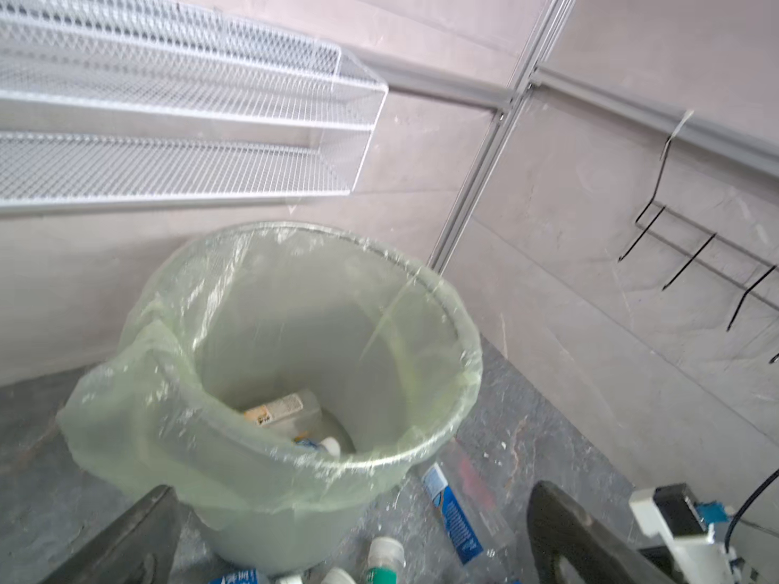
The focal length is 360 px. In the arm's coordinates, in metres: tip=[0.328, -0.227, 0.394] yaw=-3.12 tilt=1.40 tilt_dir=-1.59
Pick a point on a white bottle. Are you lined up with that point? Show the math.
White bottle: at (477, 527)
Spot straight below the gripper: below the picture
Gap right in the picture ≈ 0.241 m
Gap up in the picture ≈ 0.153 m
Picture right, in the arm's axes = (cos(yaw), sin(yaw)) = (cos(-3.12), sin(-3.12)) = (-1.000, -0.022)
Picture up, in the arm's axes = (-sin(yaw), cos(yaw)) = (0.022, -1.000)
Move = gap right × picture right + gap up × picture up = 0.241 × (-1.000, -0.022) + 0.153 × (0.022, -1.000) = (-0.238, -0.158) m
Goal = tip + move = (0.328, -0.227) + (-0.238, -0.158) = (0.090, -0.385) m
Length of the move = √((-0.238)² + (-0.158)²) = 0.286 m
Lined up (within 0.02 m)? 0.286 ≥ 0.02, so no
